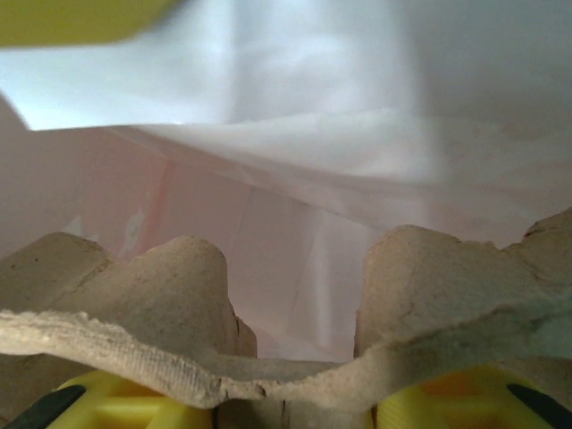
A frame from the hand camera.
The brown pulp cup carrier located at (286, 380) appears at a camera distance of 5.8 centimetres.
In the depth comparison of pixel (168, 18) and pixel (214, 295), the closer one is pixel (168, 18).
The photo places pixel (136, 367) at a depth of 5.5 centimetres.
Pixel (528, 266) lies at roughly 6.2 centimetres from the camera.
